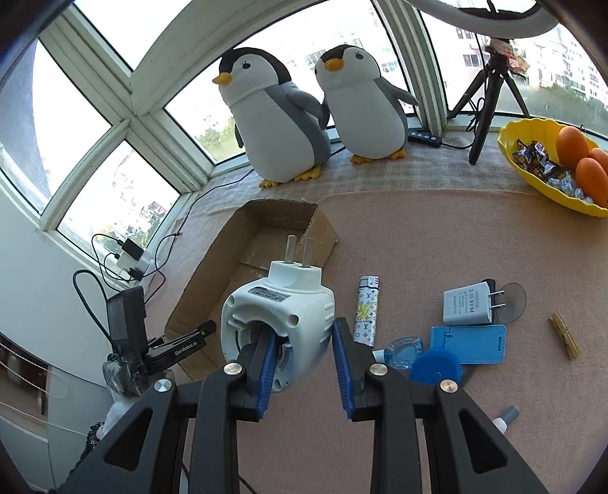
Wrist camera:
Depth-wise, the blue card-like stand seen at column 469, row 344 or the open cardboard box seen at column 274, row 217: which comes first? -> blue card-like stand
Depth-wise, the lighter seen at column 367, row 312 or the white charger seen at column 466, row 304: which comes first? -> white charger
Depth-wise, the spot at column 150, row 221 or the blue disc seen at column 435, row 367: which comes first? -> blue disc seen at column 435, row 367
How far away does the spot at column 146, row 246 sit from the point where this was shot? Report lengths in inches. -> 24.8
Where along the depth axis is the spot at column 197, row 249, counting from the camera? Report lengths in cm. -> 50.2
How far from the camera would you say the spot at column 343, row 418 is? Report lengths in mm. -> 197
